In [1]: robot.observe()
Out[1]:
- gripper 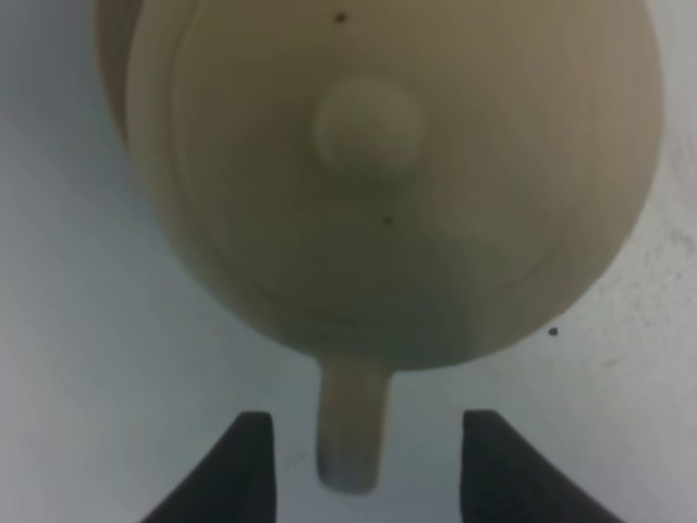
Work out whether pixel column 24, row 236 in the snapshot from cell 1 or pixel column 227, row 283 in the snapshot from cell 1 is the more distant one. pixel column 24, row 236 in the snapshot from cell 1
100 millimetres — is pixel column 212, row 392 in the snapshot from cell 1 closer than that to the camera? nope
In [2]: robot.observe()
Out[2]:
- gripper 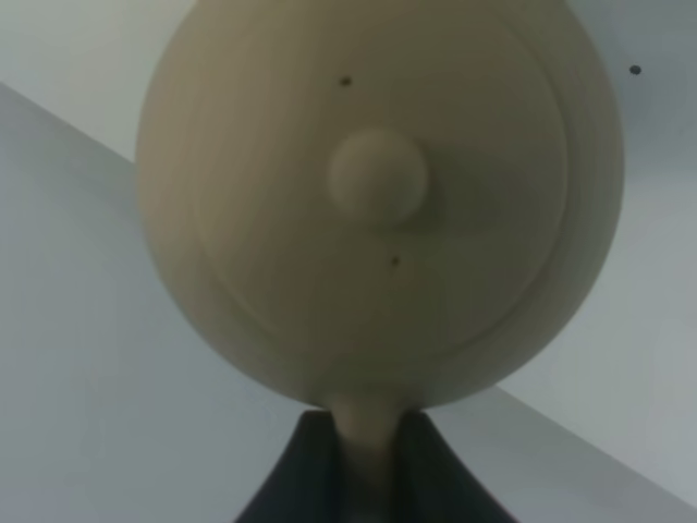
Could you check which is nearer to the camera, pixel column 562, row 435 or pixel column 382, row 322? pixel column 382, row 322
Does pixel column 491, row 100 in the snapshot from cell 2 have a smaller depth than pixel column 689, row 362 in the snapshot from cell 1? yep
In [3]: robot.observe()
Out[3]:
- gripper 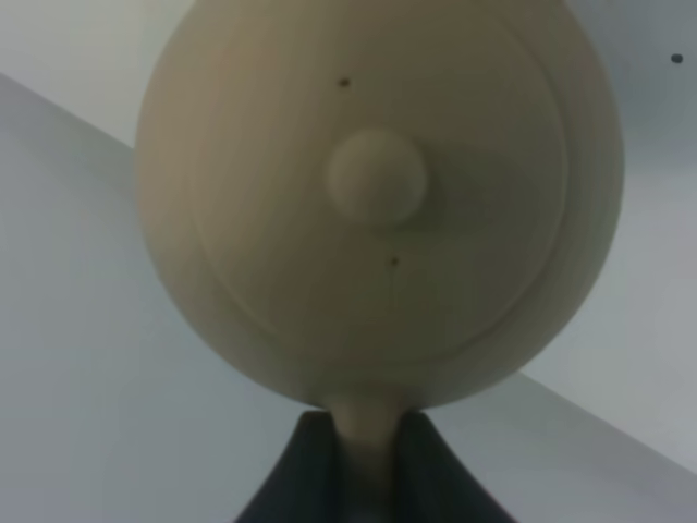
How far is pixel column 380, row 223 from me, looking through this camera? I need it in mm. 98
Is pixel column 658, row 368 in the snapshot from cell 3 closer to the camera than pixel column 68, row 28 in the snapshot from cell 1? nope
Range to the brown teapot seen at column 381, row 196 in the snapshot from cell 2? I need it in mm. 92
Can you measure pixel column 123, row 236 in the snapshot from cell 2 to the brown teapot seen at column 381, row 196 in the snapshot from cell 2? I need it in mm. 248
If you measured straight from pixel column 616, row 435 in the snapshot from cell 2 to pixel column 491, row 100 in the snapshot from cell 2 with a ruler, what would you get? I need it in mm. 277
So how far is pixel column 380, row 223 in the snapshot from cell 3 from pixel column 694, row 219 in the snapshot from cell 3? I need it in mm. 168
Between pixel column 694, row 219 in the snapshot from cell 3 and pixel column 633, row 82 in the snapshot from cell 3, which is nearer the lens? pixel column 633, row 82 in the snapshot from cell 3
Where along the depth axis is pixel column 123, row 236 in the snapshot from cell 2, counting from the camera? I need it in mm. 314
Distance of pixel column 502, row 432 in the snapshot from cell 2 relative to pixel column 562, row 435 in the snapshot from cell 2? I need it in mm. 30
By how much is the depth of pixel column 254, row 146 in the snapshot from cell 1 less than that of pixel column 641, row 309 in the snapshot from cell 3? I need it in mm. 169
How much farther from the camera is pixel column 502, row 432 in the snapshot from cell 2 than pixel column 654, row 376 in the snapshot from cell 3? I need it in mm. 56
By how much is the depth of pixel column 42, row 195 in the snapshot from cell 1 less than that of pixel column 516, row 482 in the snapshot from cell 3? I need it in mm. 185
